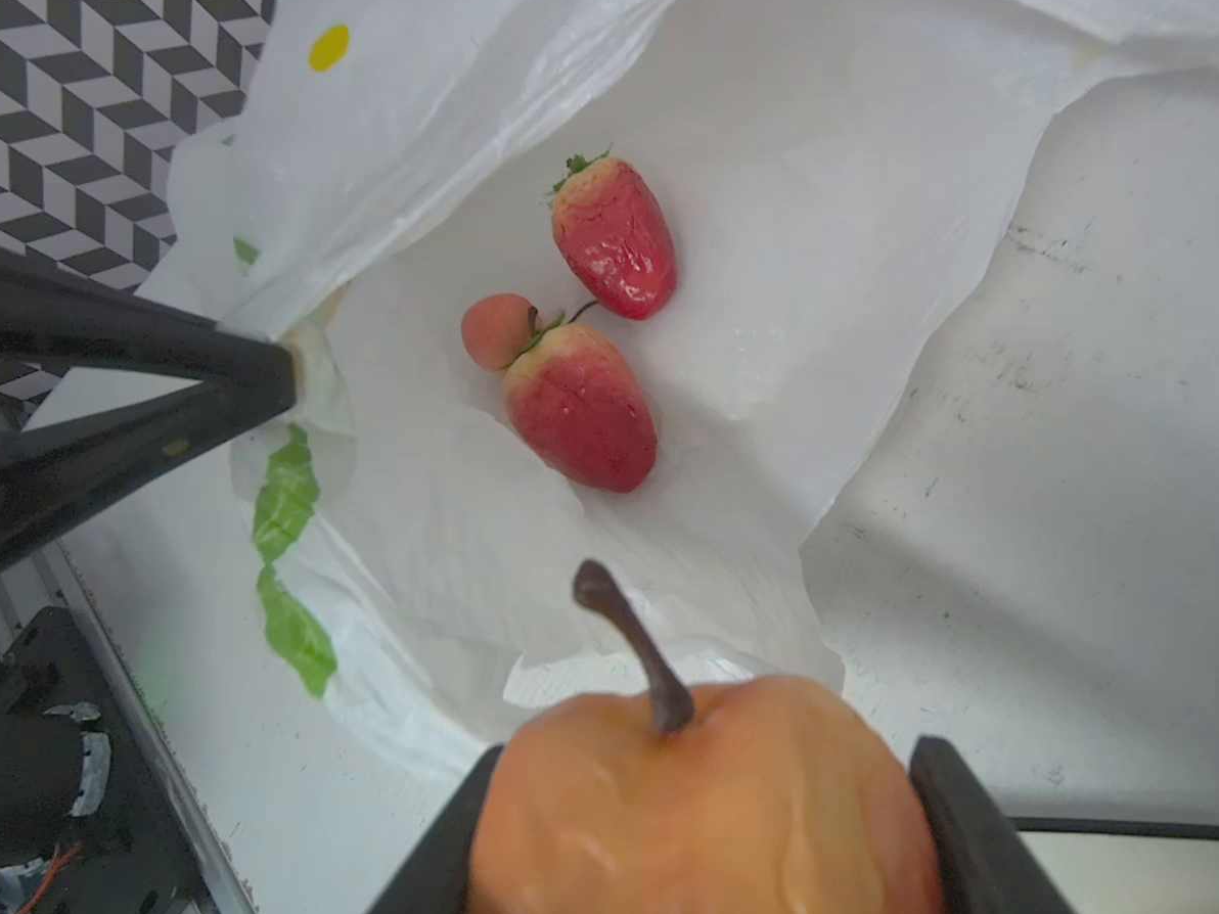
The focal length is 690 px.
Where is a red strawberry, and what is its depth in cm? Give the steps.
Location: (608, 224)
Endpoints: (567, 262), (659, 208)
Size in the image = sqrt((659 - 567)^2 + (262 - 208)^2) = 107 px
Physical size: about 4.7 cm
Depth = focal length * physical size / size in the image = 690 * 4.7 / 107 = 30.3 cm
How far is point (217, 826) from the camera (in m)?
0.30
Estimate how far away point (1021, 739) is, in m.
0.22
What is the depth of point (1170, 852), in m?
0.20
